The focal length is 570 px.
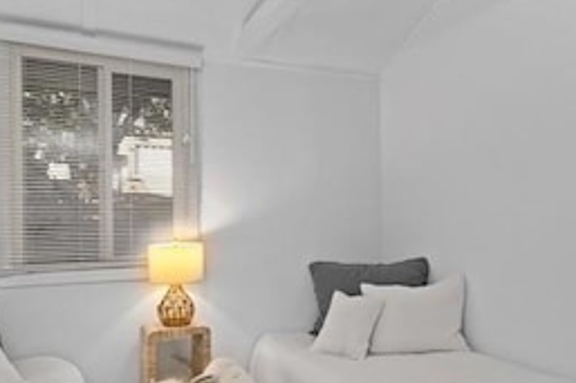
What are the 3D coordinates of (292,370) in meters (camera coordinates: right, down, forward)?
(0.04, 0.91, 2.79)

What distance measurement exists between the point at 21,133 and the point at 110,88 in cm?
54

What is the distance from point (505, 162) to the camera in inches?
112

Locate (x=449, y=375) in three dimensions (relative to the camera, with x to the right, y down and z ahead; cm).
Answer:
(72, 82, 238)

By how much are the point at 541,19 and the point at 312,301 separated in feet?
6.93

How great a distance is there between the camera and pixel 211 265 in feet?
11.4

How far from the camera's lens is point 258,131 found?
12.1 feet

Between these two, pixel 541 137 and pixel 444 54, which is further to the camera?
pixel 444 54

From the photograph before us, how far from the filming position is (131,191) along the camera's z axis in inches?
134

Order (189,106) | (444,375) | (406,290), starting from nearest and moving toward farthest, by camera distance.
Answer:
(444,375), (406,290), (189,106)

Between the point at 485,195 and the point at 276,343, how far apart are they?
142 cm

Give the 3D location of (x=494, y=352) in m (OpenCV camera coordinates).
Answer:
(1.09, 0.85, 2.82)

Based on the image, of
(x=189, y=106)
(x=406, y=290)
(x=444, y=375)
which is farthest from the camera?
(x=189, y=106)

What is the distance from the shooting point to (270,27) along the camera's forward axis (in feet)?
10.9

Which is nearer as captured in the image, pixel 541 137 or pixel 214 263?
pixel 541 137

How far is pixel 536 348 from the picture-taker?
2.56 metres

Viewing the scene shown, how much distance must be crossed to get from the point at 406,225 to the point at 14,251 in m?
2.30

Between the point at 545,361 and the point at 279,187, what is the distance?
192 centimetres

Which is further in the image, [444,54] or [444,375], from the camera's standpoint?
[444,54]

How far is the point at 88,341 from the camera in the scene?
10.5 ft

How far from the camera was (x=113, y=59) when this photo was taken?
11.3ft

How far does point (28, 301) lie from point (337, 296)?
5.42ft

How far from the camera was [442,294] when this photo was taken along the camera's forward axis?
2997mm
